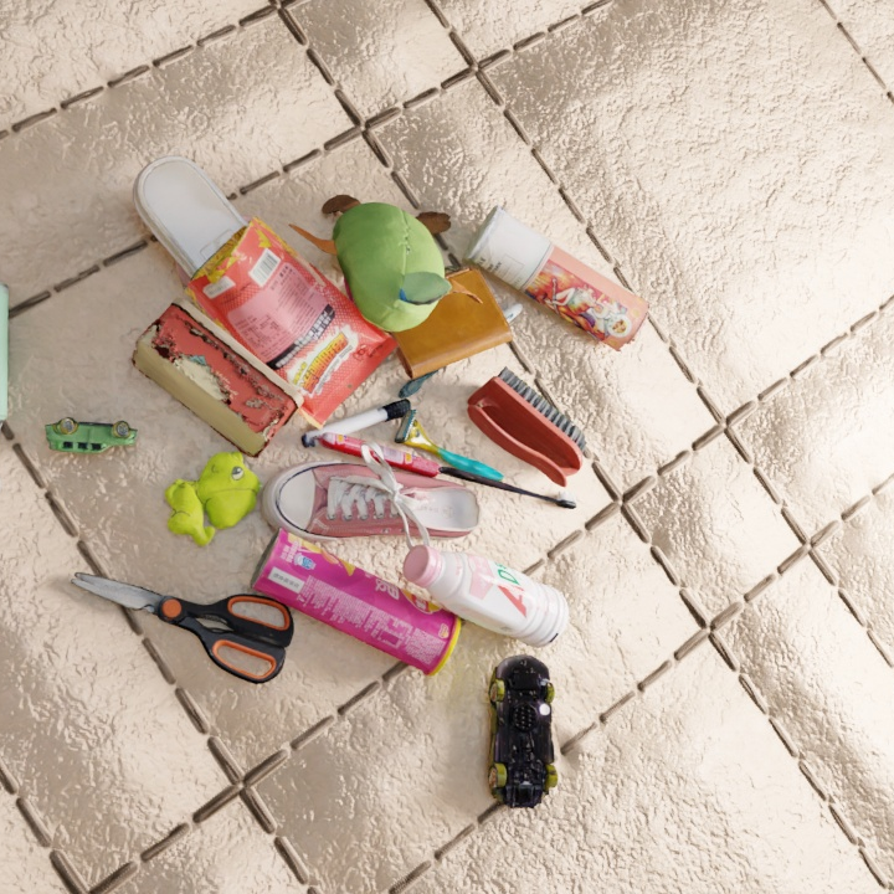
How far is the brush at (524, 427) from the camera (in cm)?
126.9
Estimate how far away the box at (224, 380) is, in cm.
116.8
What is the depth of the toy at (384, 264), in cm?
122.3
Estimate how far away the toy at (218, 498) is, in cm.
117.2
